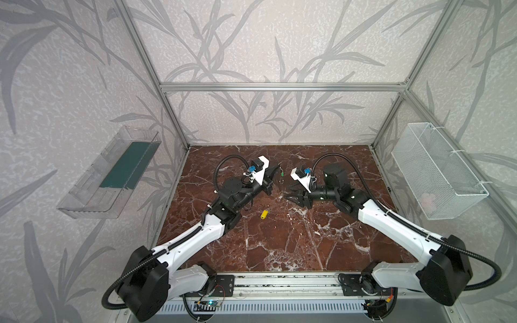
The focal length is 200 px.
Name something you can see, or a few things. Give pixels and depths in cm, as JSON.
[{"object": "pink object in basket", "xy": [428, 202], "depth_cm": 74.5}, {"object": "white wire mesh basket", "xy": [440, 191], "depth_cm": 78.2}, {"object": "aluminium mounting rail", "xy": [263, 286], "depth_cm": 76.9}]
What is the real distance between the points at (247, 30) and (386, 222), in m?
0.840
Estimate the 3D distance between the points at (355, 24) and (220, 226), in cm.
89.8
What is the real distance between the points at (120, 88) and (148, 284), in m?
0.704
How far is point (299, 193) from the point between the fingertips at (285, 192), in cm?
8.7
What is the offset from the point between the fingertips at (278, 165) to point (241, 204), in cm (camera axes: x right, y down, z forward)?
-11.9, 12.0, -7.9
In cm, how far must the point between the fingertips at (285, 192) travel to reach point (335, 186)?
19.3
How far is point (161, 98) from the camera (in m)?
0.982
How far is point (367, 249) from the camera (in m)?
0.844
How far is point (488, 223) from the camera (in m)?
0.632
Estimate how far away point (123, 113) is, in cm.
76.5
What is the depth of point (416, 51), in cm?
86.5
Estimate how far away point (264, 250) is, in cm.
84.0
